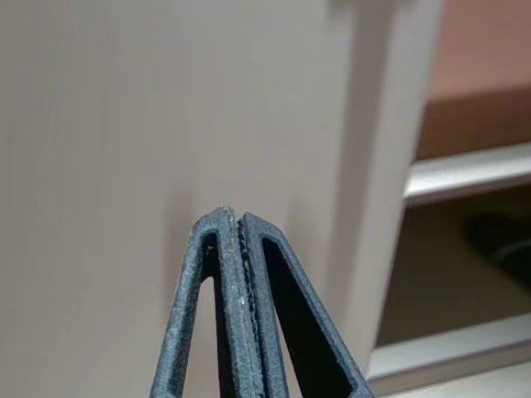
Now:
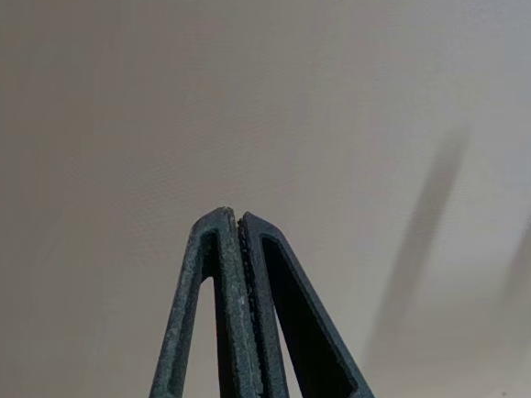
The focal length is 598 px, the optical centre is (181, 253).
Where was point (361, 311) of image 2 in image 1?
[150, 361]
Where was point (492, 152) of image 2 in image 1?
[223, 201]
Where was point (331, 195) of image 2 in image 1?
[73, 264]
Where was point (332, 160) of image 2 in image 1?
[60, 232]
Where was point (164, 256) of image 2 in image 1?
out of view
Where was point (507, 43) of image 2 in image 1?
[197, 104]
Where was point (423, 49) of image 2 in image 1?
[112, 120]
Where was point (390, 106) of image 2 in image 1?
[100, 176]
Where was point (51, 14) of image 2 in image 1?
out of view
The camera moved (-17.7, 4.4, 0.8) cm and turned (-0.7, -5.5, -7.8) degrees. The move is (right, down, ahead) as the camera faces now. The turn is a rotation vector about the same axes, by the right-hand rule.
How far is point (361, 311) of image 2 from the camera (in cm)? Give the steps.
Same point in image 1: (150, 361)
Lens distortion: small
With the camera's turn undone = (150, 361) rotated by (0.7, 5.5, 7.8) degrees = (193, 352)
Parallax in x = 193 − 361 = -168 px
Pixels from centre = 193 − 181 = 12 px
Depth = (focal length × move right − pixels from centre × move ahead) ÷ parallax = (598 × (-17.7) − 12 × 0.8) ÷ (-168) = (-10584.6 − 9.6) ÷ (-168) = -10594.2 ÷ (-168) = 63.1 cm
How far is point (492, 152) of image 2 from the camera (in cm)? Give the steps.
Same point in image 1: (223, 201)
Lens distortion: small
With the camera's turn undone = (223, 201) rotated by (0.7, 5.5, 7.8) degrees = (288, 203)
Parallax in x = 288 − 492 = -204 px
Pixels from centre = 288 − 181 = 107 px
Depth = (focal length × move right − pixels from centre × move ahead) ÷ parallax = (598 × (-17.7) − 107 × 0.8) ÷ (-204) = (-10584.6 − 85.6) ÷ (-204) = -10670.2 ÷ (-204) = 52.3 cm
